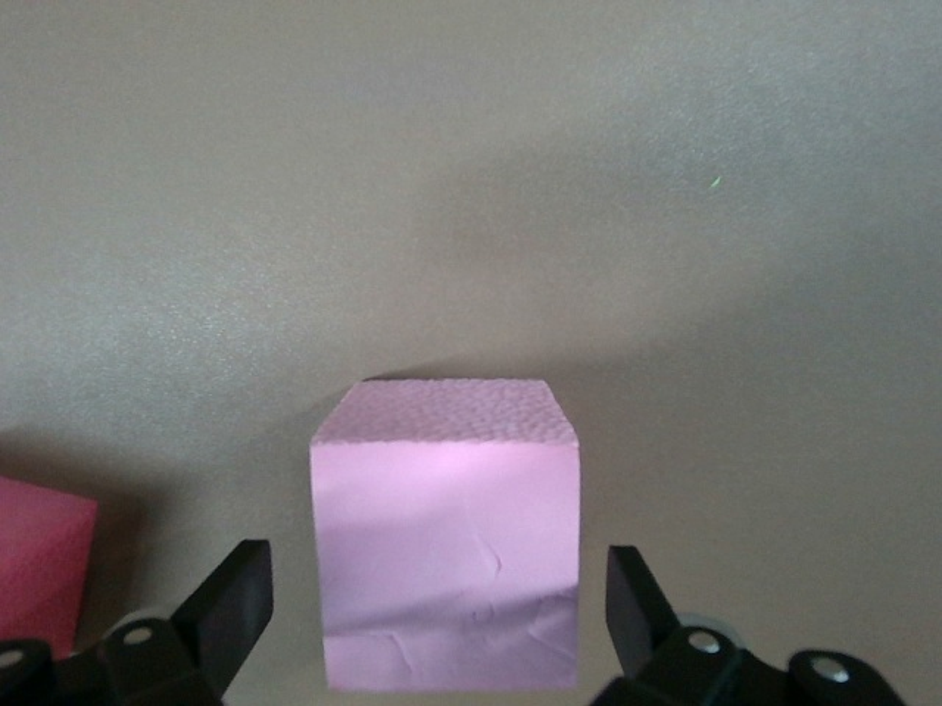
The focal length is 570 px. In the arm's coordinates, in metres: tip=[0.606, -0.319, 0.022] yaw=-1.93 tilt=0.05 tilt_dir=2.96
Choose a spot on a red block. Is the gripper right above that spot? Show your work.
Red block: at (37, 565)
Spot straight below the gripper: (439, 574)
Error right in the image ≈ -0.115 m
Error up in the image ≈ 0.005 m
Image right, in the arm's axes = (cos(yaw), sin(yaw)) = (cos(-1.93), sin(-1.93)) = (-0.352, -0.936)
Image up, in the arm's axes = (-sin(yaw), cos(yaw)) = (0.936, -0.352)
Move = error right × image right + error up × image up = -0.115 × (-0.352, -0.936) + 0.005 × (0.936, -0.352) = (0.045, 0.106) m
Goal = tip + move = (0.606, -0.319) + (0.045, 0.106) = (0.651, -0.213) m
Distance to move = √(0.045² + 0.106²) = 0.115 m
Lined up (within 0.02 m)? 0.115 ≥ 0.02, so no
